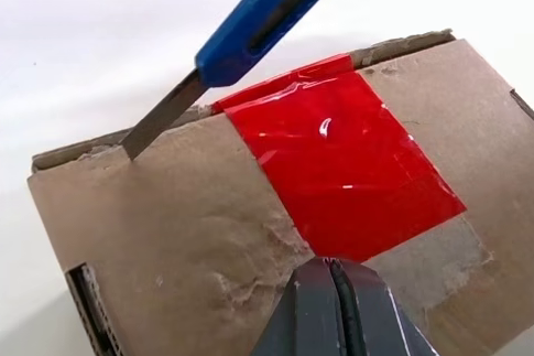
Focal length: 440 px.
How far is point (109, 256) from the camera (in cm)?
10.4
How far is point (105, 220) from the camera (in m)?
0.108
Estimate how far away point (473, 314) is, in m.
0.112
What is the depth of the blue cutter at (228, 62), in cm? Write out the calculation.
Real size ≈ 1.0 cm
Edge pixels: (207, 41), (241, 75)
Size in the image = √((241 − 207)² + (75 − 41)²) = 48 px
Depth = focal length × real size / size in the image = 440 × 1.0 / 48 = 9.2 cm
